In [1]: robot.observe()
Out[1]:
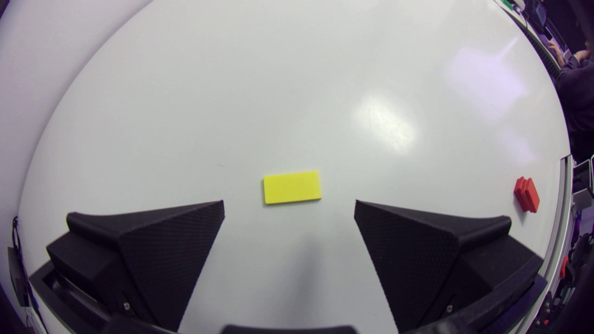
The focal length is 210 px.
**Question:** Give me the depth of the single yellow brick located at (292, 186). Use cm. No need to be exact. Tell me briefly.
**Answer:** Roughly 16 cm from the viewpoint.

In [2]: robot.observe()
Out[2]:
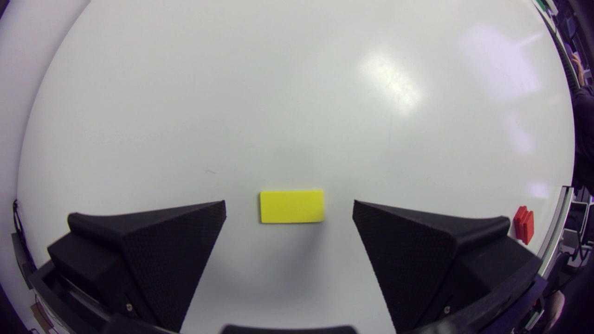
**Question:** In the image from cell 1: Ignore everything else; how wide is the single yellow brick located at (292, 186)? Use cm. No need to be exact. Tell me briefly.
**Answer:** 2 cm, roughly.

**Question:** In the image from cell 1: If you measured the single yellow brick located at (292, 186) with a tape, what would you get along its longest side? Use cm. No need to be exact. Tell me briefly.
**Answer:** Around 4 cm long.

